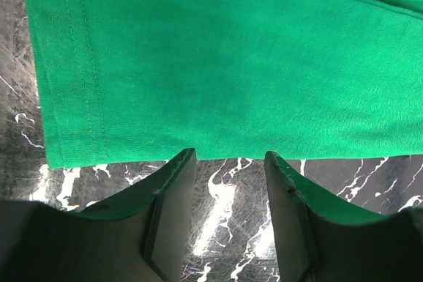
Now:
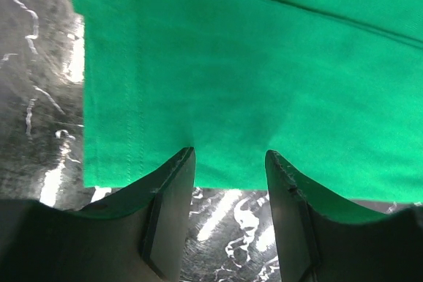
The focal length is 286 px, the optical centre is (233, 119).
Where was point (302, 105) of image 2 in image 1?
[252, 64]
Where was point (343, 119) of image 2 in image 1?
[294, 76]
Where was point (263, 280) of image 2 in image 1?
[249, 258]
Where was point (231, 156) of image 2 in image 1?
[193, 124]
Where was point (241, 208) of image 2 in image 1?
[214, 181]
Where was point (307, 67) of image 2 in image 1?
[250, 25]
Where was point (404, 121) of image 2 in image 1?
[351, 74]
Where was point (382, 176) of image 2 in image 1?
[342, 132]
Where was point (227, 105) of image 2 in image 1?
[180, 70]
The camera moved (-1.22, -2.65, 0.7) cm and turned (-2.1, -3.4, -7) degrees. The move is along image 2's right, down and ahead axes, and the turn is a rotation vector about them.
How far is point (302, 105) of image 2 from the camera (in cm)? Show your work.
In image 1: (252, 64)
Lens distortion: small
Without the rotation = (252, 64) rotated by (2.1, 3.4, 7) degrees = (277, 56)
Disparity in y = 56 - 105 = -49 px
Pixels from centre = 56 - 119 = -63 px
Depth = (focal length · move down - pixels from centre · move ahead) / disparity = (286 · (-2.65) - (-63) · 0.7) / (-49) = (-757.9 - (-44.1)) / (-49) = -713.8 / (-49) = 14.6 cm
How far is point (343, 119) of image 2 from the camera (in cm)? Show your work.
In image 1: (294, 76)
Lens distortion: small
Without the rotation = (294, 76) rotated by (2.1, 3.4, 7) degrees = (318, 73)
Disparity in y = 73 - 119 = -46 px
Pixels from centre = 73 - 119 = -46 px
Depth = (focal length · move down - pixels from centre · move ahead) / disparity = (286 · (-2.65) - (-46) · 0.7) / (-46) = (-757.9 - (-32.2)) / (-46) = -725.7 / (-46) = 15.8 cm
